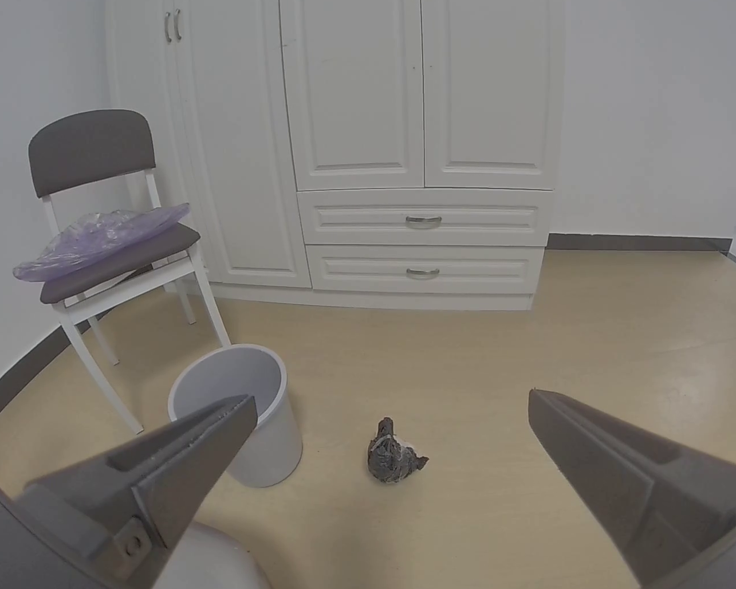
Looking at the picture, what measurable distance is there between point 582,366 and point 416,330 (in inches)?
20.86

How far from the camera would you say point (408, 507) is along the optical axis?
0.522 m

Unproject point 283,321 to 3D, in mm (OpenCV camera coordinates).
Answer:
(-306, 100, 1073)

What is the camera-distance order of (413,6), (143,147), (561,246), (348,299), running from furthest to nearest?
(561,246) → (348,299) → (143,147) → (413,6)

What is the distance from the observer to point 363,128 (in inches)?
29.53

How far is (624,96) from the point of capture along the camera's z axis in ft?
2.962

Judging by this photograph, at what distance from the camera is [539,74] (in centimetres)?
57.7

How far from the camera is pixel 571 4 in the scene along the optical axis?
0.742 m

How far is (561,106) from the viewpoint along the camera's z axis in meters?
0.609

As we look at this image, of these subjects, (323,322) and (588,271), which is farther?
(588,271)

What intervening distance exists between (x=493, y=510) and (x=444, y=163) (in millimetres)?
843

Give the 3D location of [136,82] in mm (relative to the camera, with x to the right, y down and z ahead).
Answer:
(-867, -724, 747)

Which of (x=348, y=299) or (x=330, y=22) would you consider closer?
(x=330, y=22)

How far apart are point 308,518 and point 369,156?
889 mm

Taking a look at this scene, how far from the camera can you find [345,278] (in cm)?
104.0

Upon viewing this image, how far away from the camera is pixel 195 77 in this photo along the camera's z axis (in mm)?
723

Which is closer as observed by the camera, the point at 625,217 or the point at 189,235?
the point at 189,235

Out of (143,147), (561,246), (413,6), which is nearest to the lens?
(413,6)

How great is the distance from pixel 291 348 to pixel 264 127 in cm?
69.5

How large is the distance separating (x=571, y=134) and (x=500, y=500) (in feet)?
4.802

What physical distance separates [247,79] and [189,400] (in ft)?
2.818

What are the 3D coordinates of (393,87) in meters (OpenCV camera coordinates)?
(0.062, -0.550, 0.676)

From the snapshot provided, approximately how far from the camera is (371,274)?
1013 mm
